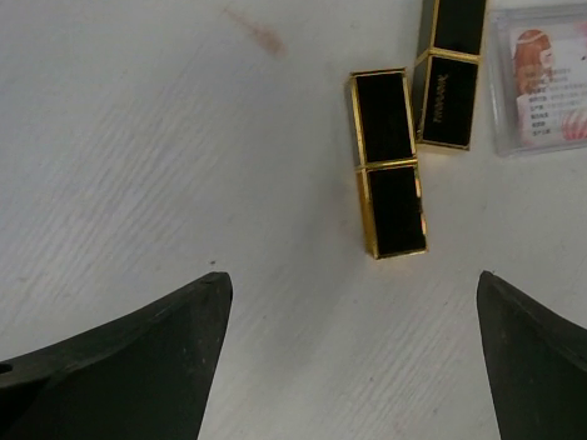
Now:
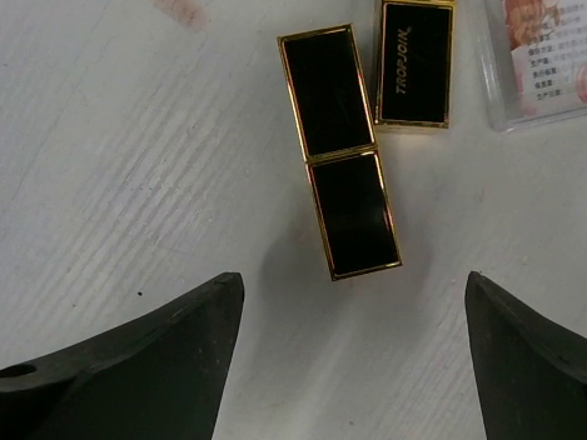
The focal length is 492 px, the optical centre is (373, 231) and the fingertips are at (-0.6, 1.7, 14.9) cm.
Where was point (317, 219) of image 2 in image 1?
[363, 212]
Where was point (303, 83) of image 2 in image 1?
[366, 107]
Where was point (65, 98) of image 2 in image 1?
[168, 101]
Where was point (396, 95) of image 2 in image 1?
[433, 123]
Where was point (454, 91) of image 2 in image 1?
[474, 124]
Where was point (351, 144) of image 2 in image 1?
[397, 156]
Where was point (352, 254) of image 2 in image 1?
[392, 240]
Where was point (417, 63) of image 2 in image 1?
[451, 101]
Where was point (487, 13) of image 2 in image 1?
[500, 68]
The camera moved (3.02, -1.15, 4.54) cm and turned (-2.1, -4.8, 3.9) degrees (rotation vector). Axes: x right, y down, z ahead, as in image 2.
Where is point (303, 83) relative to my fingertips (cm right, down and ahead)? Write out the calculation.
Match in image 1: (366, 107)
Lens distortion: small
Without the rotation = (366, 107) rotated by (2.1, 4.8, -3.9) degrees = (398, 87)
Parallax in x = 398 - 303 = 95 px
Pixels from centre = 398 - 373 = 25 px
Depth = (focal length * move right - pixels from centre * move ahead) / parallax = (492 * 3.02 - 25 * 4.54) / 95 = (1485.84 - 113.5) / 95 = 1372.34 / 95 = 14.4 cm
Right of the camera = (x - centre x) * depth / focal length = (303 - 373) * 14.4 / 492 = -2.0 cm
Down from the camera = (y - centre y) * depth / focal length = (83 - 231) * 14.4 / 492 = -4.3 cm
From the fingertips = (right, down, depth) - fingertips = (-2.0, -4.3, 14.4) - (-0.6, 1.7, 14.9) = (-1.4, -6.0, -0.5) cm
Between the fingers? no
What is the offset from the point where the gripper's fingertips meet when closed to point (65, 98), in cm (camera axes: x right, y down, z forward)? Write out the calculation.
Match in image 1: (168, 101)
Lens distortion: small
Without the rotation = (168, 101) rotated by (2.1, 4.8, -3.9) degrees = (204, 99)
Parallax in x = 204 - 65 = 139 px
Pixels from centre = 204 - 373 = -169 px
Depth = (focal length * move right - pixels from centre * move ahead) / parallax = (492 * 3.02 - (-169) * 4.54) / 139 = (1485.84 - (-767.26)) / 139 = 2253.1 / 139 = 16.2 cm
Right of the camera = (x - centre x) * depth / focal length = (65 - 373) * 16.2 / 492 = -10.1 cm
Down from the camera = (y - centre y) * depth / focal length = (98 - 231) * 16.2 / 492 = -4.4 cm
From the fingertips = (right, down, depth) - fingertips = (-10.1, -4.4, 16.2) - (-0.6, 1.7, 14.9) = (-9.5, -6.1, 1.3) cm
Between the fingers? no
